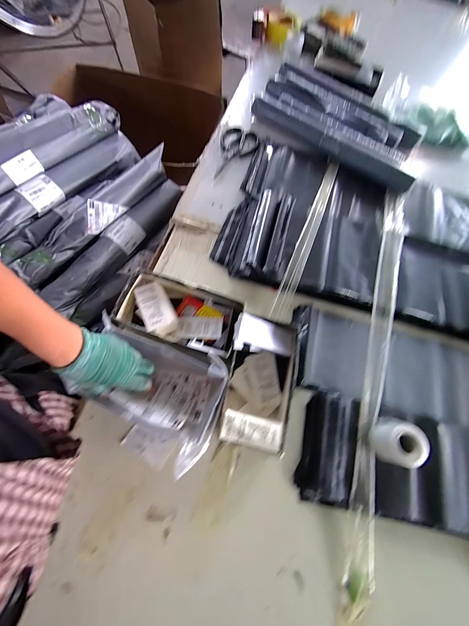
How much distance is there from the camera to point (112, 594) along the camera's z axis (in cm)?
33.2

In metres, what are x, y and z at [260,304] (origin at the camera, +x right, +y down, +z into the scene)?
(0.055, -0.018, 0.506)

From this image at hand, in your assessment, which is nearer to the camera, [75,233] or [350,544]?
[350,544]

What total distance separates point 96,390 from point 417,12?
1788 mm

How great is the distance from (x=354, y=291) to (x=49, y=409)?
0.56 meters

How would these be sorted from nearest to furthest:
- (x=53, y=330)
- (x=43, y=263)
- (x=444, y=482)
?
(x=53, y=330) < (x=444, y=482) < (x=43, y=263)

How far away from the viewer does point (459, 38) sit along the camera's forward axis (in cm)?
104.6

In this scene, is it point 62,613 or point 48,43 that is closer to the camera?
point 62,613

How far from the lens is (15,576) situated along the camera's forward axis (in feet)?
0.75

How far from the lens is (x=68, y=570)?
337 mm

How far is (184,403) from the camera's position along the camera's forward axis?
421mm

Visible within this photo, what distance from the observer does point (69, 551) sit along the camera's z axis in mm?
347

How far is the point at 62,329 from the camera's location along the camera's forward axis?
31.6 cm

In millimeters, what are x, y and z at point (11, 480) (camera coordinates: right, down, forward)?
(-196, 147, 216)

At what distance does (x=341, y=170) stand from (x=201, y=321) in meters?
0.55

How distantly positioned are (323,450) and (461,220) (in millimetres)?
670

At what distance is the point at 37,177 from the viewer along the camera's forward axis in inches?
21.08

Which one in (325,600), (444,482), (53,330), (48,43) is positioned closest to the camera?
(53,330)

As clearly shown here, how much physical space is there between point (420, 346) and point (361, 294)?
0.15 meters

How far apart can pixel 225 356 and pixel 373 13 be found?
5.312 feet

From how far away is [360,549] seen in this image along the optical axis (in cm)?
36.0

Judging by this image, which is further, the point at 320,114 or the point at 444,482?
the point at 320,114

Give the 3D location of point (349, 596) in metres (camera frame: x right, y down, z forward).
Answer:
(0.162, 0.399, 0.345)
